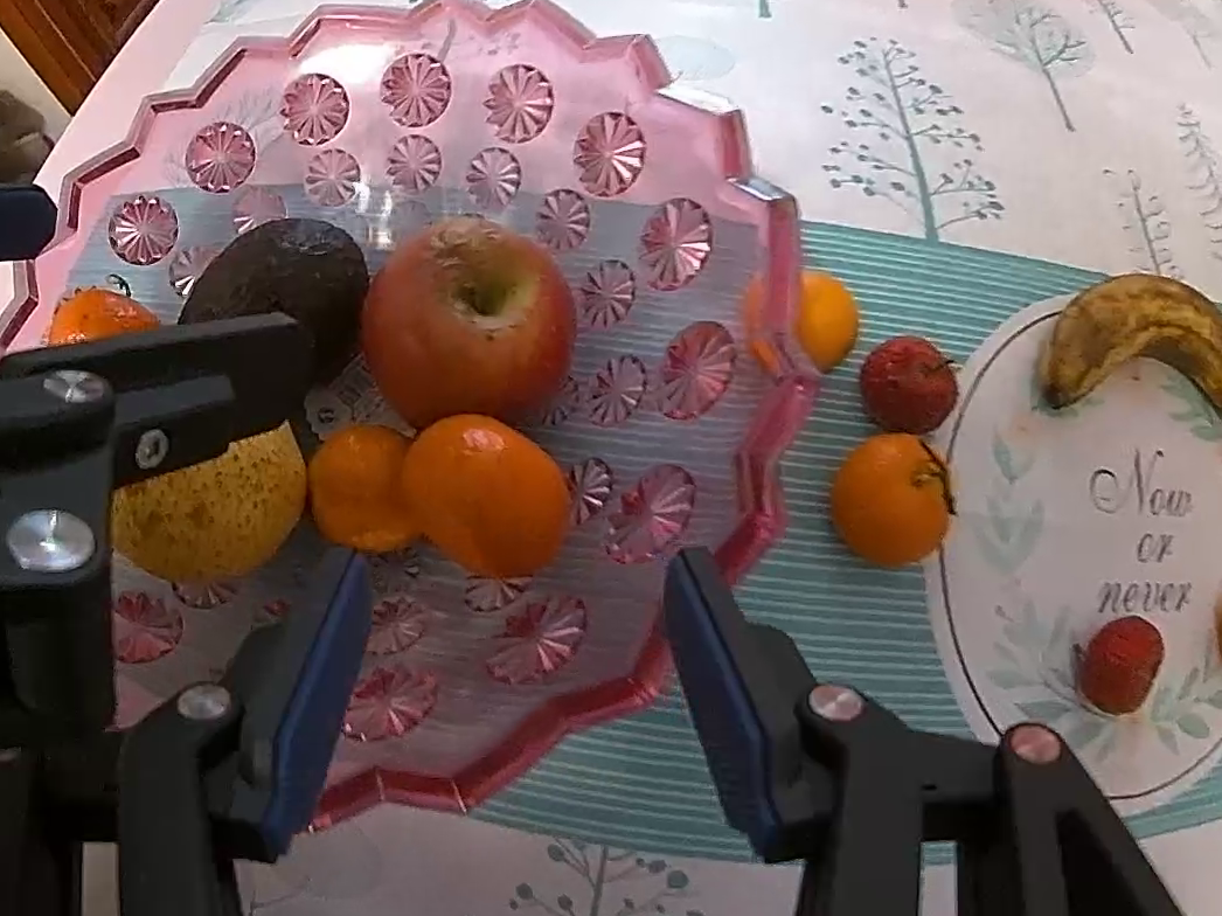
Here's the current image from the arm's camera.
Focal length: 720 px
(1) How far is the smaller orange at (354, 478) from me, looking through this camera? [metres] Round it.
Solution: Around 0.20 m.
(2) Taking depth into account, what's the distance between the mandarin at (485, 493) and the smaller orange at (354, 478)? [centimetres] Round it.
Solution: Around 5 cm.
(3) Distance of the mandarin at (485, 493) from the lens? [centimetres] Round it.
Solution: Around 18 cm.
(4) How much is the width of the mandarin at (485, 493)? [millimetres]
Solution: Around 47 mm.
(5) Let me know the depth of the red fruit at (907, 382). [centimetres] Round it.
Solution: Around 20 cm.
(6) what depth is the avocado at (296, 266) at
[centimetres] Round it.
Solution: Around 22 cm.
